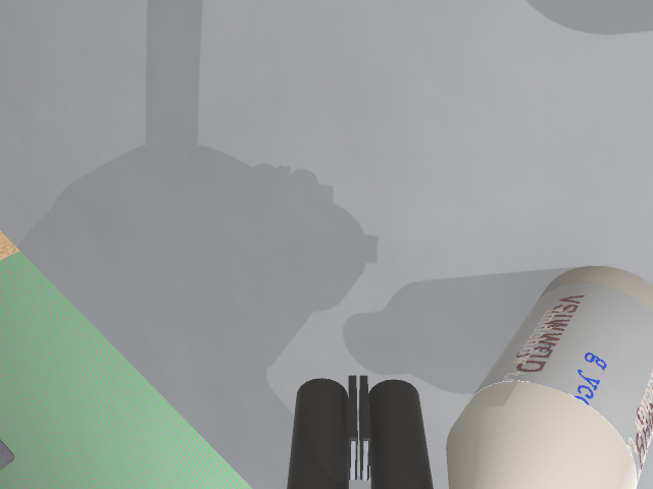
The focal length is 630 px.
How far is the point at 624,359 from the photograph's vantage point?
0.655ft

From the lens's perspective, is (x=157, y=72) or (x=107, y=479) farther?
(x=107, y=479)

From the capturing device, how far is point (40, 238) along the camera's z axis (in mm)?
505

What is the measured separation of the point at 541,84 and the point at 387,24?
6.6cm

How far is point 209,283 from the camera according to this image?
397 millimetres

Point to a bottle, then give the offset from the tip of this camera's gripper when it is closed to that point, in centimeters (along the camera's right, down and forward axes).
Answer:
(565, 392), offset (6.4, 1.4, 6.1)

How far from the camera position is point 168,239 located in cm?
40.3

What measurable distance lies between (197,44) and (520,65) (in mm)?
165

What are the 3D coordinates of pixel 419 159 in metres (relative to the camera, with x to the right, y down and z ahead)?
(0.040, -0.037, 0.270)

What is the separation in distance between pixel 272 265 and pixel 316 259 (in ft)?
0.111

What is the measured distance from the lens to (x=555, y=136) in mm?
232

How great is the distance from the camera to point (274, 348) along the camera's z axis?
1.270 ft

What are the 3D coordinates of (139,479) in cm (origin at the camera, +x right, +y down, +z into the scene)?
(-67.6, 85.0, 226.2)

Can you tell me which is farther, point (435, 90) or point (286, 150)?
point (286, 150)

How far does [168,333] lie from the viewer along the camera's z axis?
1.484 feet

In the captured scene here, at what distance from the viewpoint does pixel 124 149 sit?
388mm

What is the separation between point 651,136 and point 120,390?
6.711ft

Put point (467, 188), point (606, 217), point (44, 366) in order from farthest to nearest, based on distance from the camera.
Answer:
point (44, 366) > point (467, 188) > point (606, 217)
